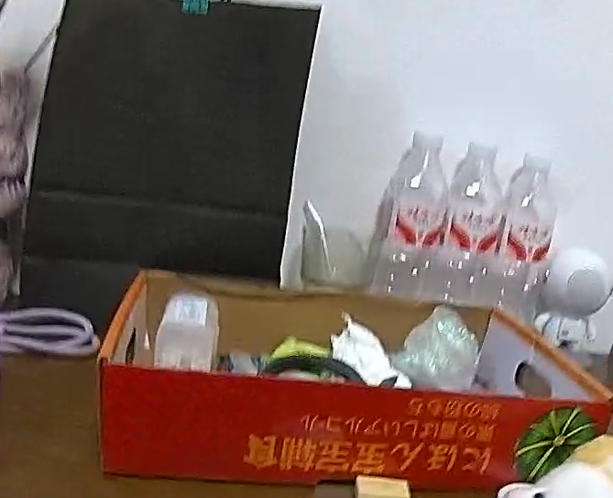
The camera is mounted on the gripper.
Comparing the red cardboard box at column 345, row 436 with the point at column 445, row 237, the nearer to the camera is the red cardboard box at column 345, row 436.
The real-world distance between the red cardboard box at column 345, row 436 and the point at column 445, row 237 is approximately 0.373 metres.
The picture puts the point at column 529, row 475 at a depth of 0.414 metres.
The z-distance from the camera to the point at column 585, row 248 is 0.790 metres.
